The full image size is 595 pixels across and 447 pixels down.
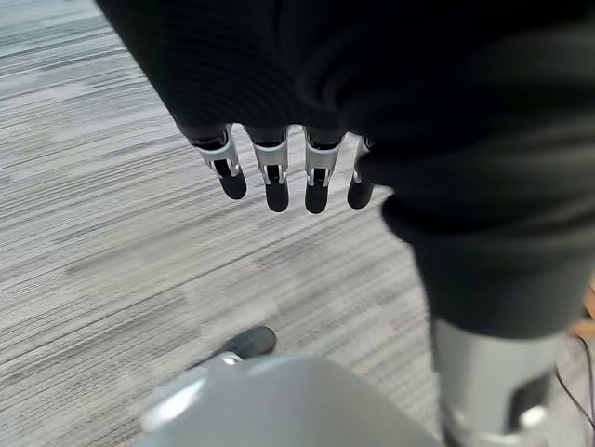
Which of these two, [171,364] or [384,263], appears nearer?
[171,364]

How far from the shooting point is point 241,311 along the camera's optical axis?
21.29 inches

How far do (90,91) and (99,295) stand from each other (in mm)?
448

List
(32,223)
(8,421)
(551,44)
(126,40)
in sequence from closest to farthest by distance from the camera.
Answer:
(551,44) → (126,40) → (8,421) → (32,223)

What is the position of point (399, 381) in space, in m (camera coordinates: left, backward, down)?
(-0.181, -0.551, 0.266)

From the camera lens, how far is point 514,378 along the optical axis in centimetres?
7.3

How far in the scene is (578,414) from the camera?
0.628m

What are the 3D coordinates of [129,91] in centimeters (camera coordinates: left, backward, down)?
(38.4, -64.3, -32.9)

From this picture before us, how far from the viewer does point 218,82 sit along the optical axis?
7.2cm

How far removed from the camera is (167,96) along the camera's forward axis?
80mm

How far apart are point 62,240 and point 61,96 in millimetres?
330

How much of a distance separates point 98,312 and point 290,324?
335mm

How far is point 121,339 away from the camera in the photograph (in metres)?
0.498

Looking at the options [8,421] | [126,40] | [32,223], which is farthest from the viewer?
[32,223]

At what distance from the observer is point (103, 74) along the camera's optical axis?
0.649 meters

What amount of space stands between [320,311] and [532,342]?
1.654ft

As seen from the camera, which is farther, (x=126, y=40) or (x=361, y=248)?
(x=361, y=248)

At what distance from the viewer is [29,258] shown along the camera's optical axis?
0.511m

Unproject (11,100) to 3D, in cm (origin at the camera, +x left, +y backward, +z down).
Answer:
(61.1, -59.9, -29.4)

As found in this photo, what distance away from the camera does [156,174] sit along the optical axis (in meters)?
0.589

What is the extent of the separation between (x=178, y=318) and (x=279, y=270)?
19.8 centimetres

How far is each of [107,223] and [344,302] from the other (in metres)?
0.475

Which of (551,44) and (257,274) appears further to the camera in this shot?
(257,274)
